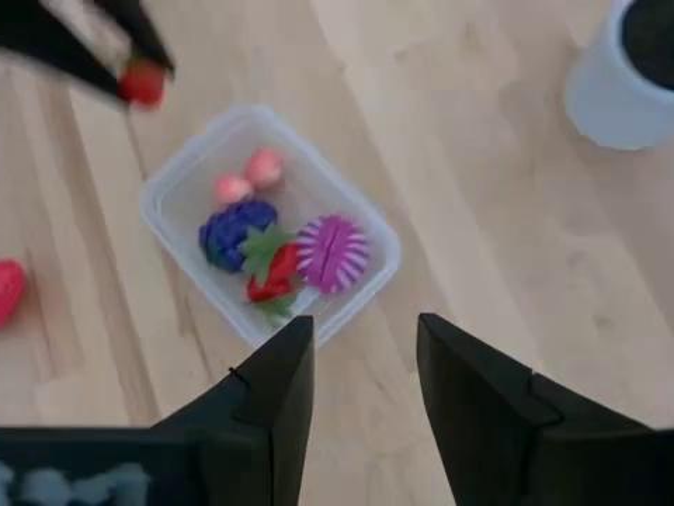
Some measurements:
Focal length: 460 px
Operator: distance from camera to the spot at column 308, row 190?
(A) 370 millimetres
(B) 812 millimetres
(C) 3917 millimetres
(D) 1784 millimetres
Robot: (A)
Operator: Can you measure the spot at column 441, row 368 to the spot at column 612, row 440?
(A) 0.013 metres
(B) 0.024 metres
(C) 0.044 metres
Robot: (C)
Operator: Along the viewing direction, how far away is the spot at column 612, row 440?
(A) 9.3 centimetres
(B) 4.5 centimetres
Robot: (B)
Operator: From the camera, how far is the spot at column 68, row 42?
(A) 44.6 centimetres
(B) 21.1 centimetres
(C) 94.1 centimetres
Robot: (B)
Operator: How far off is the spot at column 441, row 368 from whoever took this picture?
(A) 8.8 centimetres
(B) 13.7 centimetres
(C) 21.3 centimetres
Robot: (A)
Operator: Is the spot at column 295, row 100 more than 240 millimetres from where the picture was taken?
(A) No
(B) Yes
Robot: (B)
